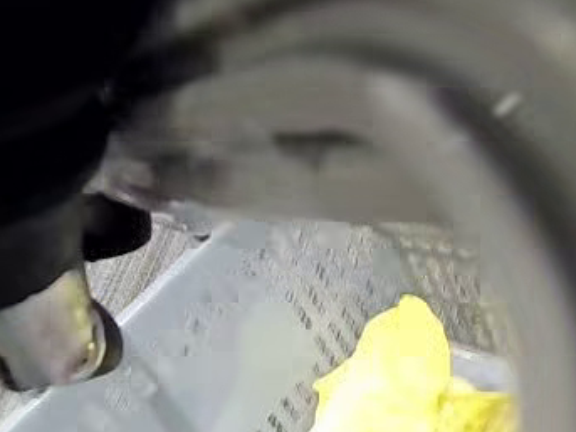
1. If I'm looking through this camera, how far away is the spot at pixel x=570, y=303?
Approximately 7.9 cm.
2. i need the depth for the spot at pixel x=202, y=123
Approximately 7.1 cm.
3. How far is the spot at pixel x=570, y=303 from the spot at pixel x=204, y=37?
Approximately 6.3 cm.
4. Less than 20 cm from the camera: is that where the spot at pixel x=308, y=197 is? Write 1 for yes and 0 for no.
1
